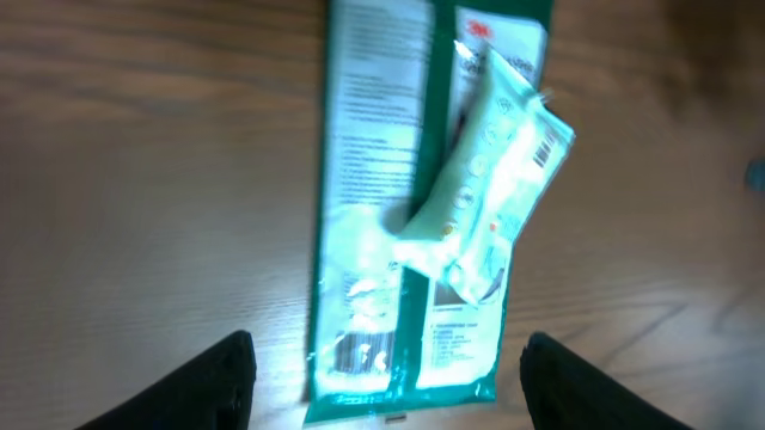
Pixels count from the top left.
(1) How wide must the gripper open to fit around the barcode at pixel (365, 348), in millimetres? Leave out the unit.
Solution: 36
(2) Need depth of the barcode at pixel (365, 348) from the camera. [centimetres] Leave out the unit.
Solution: 24.4
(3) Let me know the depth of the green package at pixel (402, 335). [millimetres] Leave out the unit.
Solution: 249
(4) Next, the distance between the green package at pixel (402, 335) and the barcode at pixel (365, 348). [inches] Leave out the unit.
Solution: 1.0
